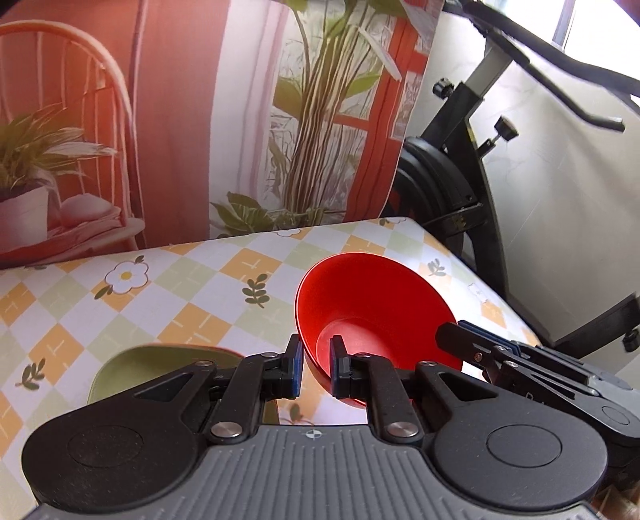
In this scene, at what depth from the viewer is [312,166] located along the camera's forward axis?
1.720 feet

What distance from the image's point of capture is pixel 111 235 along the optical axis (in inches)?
15.73

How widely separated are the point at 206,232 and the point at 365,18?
45.6 centimetres

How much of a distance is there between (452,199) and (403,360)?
543 mm

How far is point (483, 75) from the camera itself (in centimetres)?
45.8

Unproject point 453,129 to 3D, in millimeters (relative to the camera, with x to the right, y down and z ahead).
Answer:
(316, -320, 574)

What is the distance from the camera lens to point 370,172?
588mm

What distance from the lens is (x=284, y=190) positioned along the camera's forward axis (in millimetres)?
535

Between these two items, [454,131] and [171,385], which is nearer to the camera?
[171,385]

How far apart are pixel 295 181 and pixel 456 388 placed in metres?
0.498

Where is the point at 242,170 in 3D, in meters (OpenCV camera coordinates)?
(-0.117, -0.162, 0.462)

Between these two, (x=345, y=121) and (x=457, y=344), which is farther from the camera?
(x=345, y=121)

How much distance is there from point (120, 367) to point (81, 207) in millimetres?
301

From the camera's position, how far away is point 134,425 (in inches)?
2.11

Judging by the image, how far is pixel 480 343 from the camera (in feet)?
0.519

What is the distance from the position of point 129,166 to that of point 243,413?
1.384 feet

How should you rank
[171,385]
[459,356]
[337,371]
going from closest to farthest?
1. [171,385]
2. [337,371]
3. [459,356]

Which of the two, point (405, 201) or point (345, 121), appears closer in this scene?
point (345, 121)

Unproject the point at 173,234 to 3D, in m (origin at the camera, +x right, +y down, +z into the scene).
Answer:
(-0.242, -0.061, 0.472)

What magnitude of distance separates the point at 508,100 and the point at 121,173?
0.972 meters

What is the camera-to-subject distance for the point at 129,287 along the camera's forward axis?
295 millimetres

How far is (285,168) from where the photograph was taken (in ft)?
1.641

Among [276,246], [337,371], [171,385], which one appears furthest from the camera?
[276,246]
